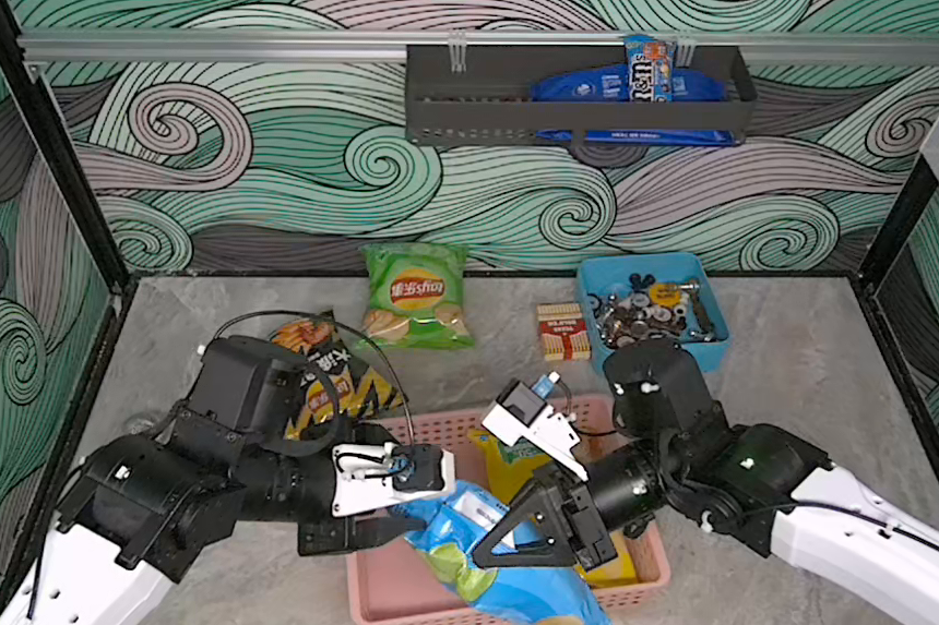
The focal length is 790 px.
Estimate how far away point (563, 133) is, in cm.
91.2
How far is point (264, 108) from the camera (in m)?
1.057
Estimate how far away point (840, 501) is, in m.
0.520
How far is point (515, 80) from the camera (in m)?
0.976
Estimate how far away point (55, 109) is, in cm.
104.9
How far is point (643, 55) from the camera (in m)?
0.927
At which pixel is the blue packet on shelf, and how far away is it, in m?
(594, 83), 0.949 m
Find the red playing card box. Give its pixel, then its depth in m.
(565, 337), 1.135 m
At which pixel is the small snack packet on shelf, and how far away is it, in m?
(650, 58), 0.924 m
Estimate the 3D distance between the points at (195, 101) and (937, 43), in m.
0.940
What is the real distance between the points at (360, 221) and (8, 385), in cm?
52.1
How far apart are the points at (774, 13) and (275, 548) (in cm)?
87.8
